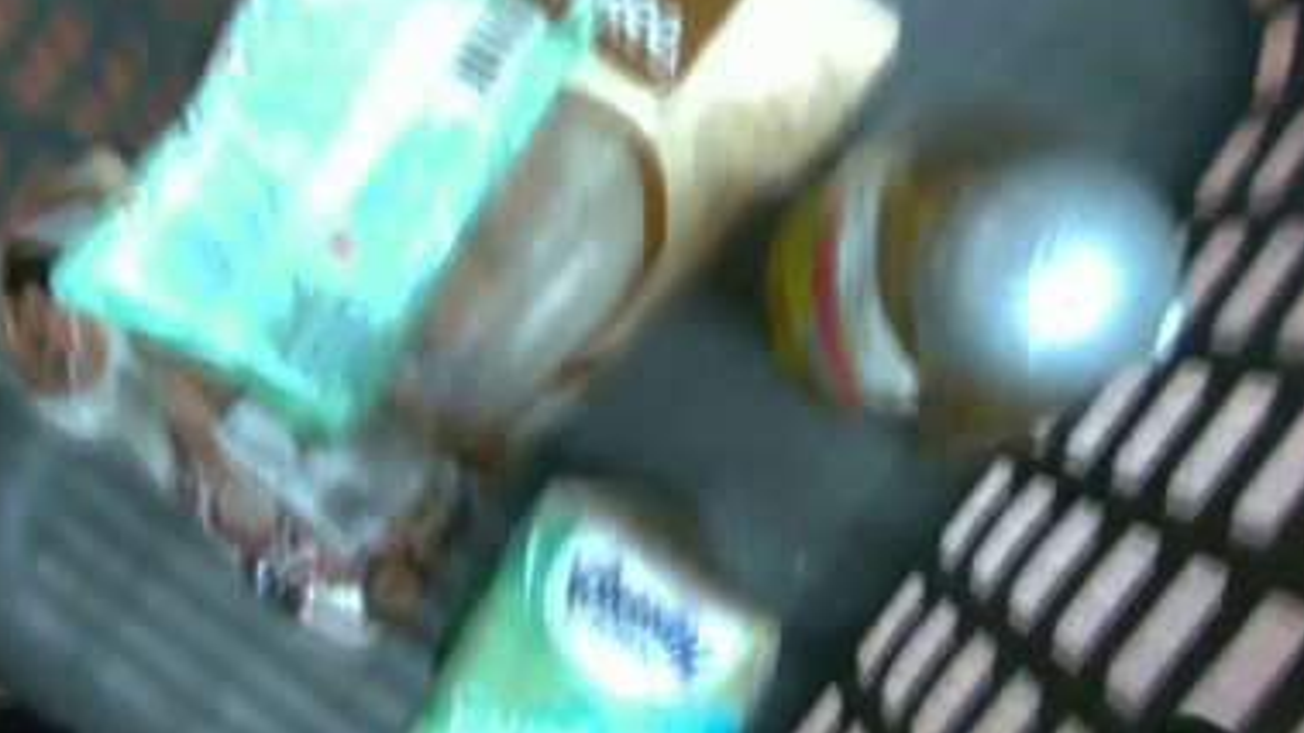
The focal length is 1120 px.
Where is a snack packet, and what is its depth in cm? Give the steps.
Location: (263, 259)
Edges: (201, 85), (458, 238)
Size in pixels = √((458 - 201)² + (238 - 85)²) = 299 px
Real size ≈ 6.6 cm
Depth = focal length × real size / size in pixels = 1120 × 6.6 / 299 = 24.7 cm
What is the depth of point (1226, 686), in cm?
17.4
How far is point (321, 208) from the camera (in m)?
0.252
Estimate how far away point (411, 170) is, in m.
0.256
